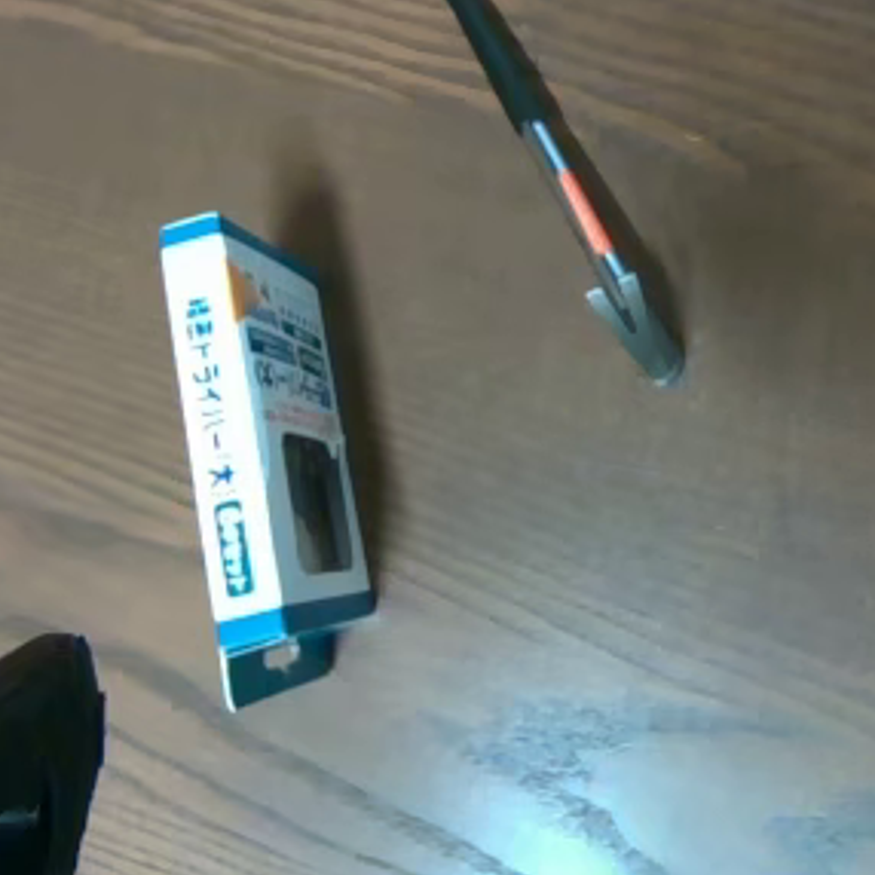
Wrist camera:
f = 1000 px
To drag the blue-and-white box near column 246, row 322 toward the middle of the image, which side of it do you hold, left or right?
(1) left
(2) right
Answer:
2
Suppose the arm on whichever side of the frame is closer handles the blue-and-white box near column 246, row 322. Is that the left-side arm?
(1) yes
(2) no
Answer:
1
